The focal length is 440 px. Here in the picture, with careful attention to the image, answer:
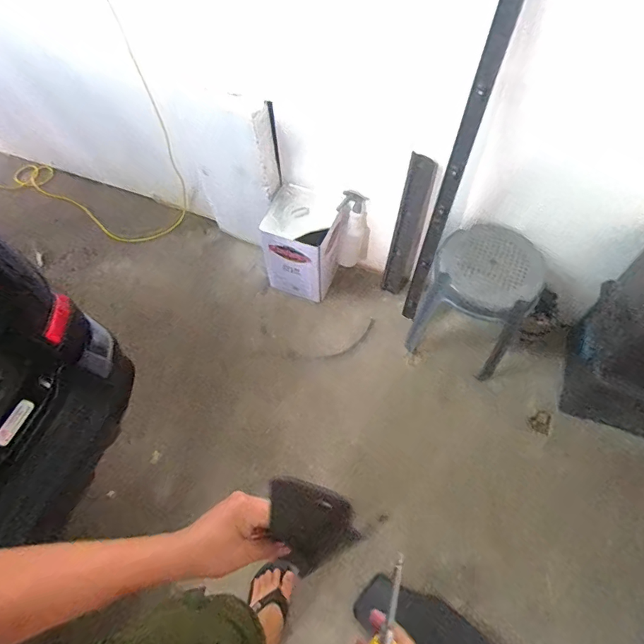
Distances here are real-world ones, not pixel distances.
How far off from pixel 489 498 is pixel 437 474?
172 millimetres

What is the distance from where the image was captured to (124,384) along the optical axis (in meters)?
1.07

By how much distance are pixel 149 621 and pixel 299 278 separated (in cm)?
123.0

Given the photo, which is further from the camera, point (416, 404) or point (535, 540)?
point (416, 404)

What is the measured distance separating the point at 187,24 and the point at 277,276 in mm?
875

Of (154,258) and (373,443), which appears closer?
(373,443)

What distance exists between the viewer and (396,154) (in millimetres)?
1574

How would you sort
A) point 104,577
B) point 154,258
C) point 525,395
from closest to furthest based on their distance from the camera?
point 104,577 → point 525,395 → point 154,258

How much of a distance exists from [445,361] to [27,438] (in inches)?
51.08

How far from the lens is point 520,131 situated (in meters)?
1.27

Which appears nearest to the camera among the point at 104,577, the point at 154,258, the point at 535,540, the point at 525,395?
the point at 104,577

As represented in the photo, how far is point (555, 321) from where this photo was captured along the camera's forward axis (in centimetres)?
154.9

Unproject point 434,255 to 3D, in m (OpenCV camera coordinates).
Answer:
(0.366, -0.217, 1.421)

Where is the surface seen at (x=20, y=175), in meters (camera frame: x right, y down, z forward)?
(-1.443, -0.702, 2.094)

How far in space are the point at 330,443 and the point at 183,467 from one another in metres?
0.51

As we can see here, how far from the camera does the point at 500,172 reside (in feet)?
4.42

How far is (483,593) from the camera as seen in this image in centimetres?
127.0

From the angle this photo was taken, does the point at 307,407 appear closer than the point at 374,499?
No

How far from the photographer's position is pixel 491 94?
3.435 ft

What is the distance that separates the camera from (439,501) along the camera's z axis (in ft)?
4.67

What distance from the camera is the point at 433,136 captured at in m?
1.53

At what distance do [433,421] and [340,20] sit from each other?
133.8cm

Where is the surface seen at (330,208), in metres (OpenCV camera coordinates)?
(0.028, -0.397, 1.531)
